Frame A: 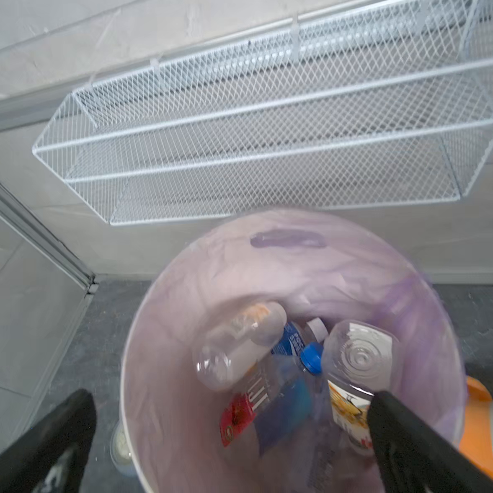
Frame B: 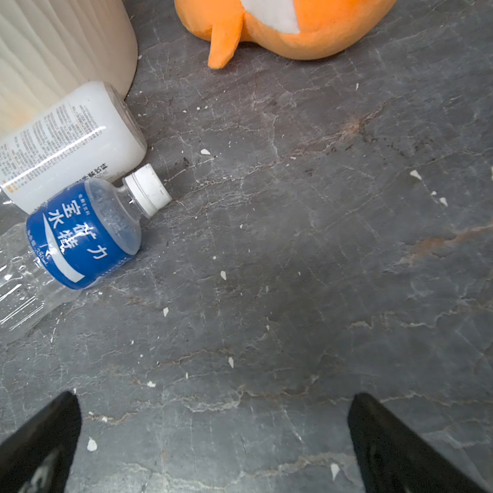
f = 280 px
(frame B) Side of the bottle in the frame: left.
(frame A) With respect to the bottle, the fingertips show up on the left side of the frame.
